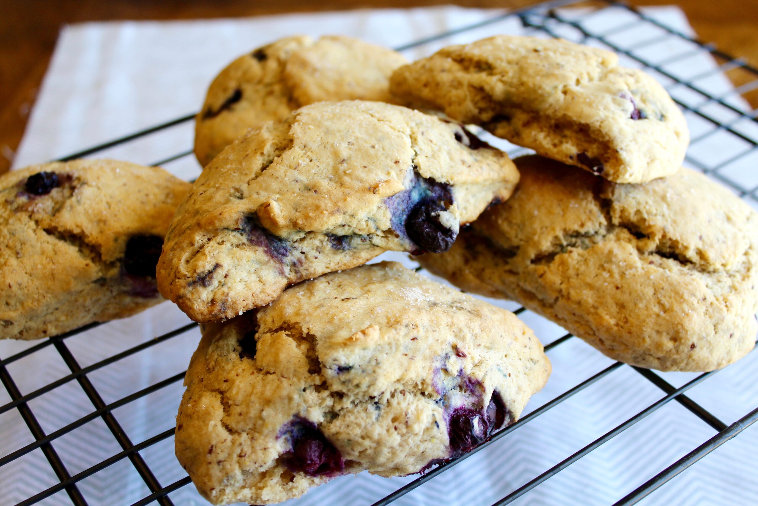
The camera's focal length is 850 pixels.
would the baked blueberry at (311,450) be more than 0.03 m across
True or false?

False.

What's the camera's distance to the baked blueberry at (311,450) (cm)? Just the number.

19.6

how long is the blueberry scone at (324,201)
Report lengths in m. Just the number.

0.089

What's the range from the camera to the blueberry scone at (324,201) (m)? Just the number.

0.206

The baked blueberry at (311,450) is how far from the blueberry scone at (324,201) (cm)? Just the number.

5.9

